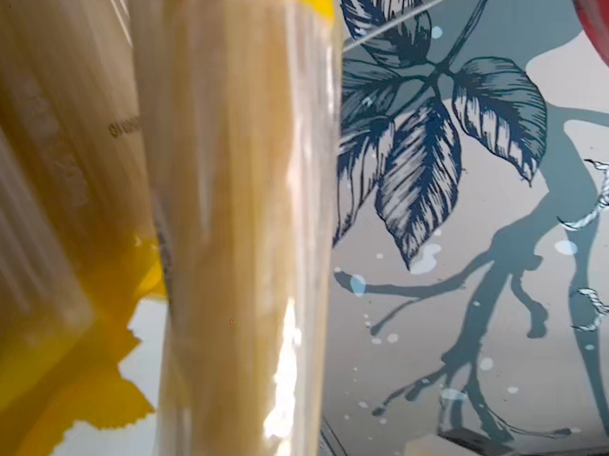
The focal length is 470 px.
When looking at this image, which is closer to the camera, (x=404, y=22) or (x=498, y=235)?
(x=404, y=22)

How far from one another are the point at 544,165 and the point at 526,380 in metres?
0.270

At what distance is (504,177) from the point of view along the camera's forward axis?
49.8 cm

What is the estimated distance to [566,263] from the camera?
0.541 m

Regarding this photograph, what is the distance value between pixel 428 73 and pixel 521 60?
0.076m

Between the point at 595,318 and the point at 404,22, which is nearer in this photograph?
the point at 404,22

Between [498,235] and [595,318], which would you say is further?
[595,318]

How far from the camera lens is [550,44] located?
1.420 ft

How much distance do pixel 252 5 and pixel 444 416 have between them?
701 mm

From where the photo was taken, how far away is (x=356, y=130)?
1.601 ft

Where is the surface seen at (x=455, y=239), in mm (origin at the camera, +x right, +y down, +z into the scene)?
(156, 11, 540)

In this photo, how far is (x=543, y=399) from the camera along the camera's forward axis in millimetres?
642

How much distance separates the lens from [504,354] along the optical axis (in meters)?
0.612

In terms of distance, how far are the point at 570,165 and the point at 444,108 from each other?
0.418 ft

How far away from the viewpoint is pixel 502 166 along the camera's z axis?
19.37 inches

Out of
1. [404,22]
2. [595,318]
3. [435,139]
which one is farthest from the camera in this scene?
[595,318]

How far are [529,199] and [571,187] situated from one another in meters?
0.036

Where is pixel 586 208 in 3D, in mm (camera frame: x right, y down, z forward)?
(267, -19, 506)

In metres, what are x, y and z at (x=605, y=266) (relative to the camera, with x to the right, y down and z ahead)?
(0.300, 0.035, 0.538)

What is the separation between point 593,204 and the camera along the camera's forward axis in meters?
0.503

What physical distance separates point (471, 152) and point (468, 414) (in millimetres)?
353

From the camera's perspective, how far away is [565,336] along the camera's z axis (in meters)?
0.589

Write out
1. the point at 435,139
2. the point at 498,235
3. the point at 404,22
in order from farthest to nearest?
the point at 498,235 → the point at 435,139 → the point at 404,22
